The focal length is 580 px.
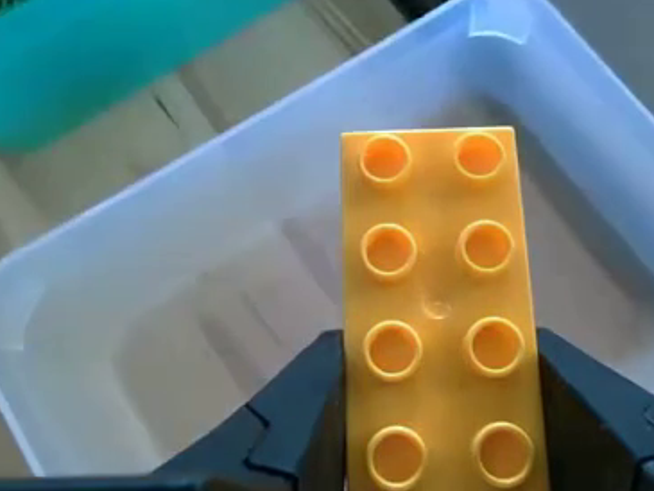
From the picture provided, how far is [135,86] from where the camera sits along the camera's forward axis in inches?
9.69

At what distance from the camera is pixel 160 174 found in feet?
0.547

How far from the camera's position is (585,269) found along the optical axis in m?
0.212

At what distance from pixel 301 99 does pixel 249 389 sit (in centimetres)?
10.2

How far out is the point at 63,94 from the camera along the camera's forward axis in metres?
0.224

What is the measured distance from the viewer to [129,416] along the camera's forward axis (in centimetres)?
20.7

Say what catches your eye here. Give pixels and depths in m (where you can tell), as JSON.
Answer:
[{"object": "yellow block", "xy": [434, 319], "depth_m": 0.090}, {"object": "clear bin", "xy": [651, 269]}]

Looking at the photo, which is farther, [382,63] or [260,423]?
[382,63]

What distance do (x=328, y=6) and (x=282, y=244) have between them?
0.370 ft

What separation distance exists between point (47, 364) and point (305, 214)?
106 millimetres

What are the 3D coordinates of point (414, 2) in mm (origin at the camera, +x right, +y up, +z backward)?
(39, 106, -254)

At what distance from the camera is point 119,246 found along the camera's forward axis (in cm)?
18.6

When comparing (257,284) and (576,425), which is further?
(257,284)

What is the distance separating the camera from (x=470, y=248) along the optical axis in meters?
0.094

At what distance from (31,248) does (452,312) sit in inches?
4.71

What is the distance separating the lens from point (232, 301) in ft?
0.715

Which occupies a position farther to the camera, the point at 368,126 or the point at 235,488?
the point at 368,126

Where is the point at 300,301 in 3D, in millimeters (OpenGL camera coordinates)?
(-9, -21, -216)
